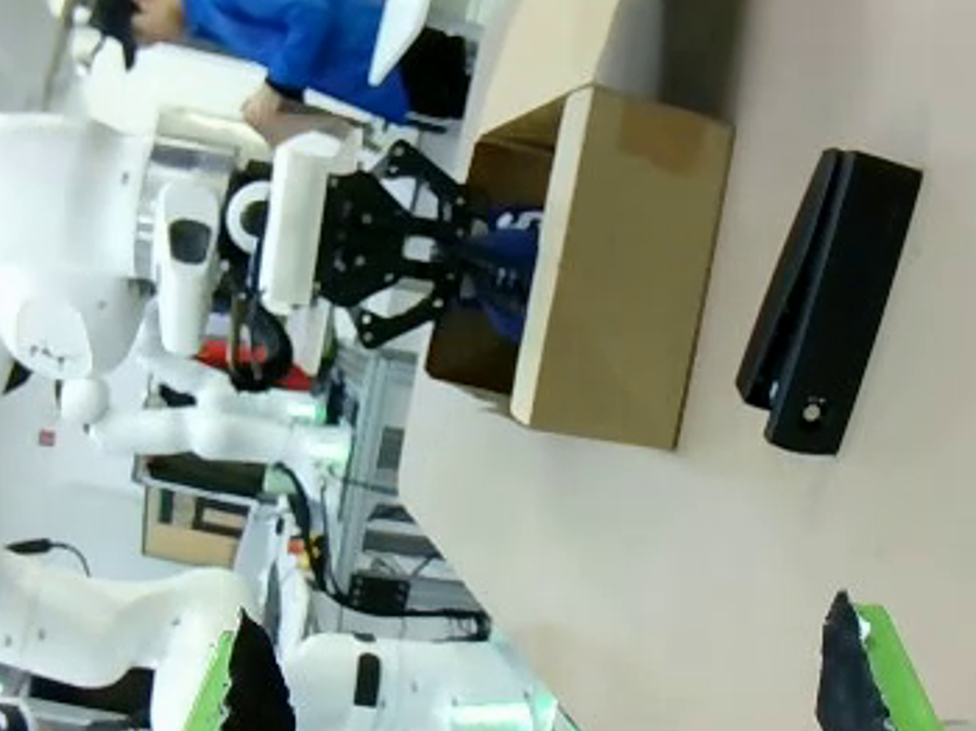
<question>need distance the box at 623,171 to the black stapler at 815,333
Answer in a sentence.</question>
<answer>The black stapler at 815,333 lies at a distance from the box at 623,171 of about 16.8 centimetres.</answer>
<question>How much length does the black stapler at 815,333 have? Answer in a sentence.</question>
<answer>Measured along its longest side, the black stapler at 815,333 is about 12.0 centimetres.</answer>
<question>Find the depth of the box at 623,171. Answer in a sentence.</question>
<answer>In this image, the depth of the box at 623,171 is roughly 52.1 centimetres.</answer>
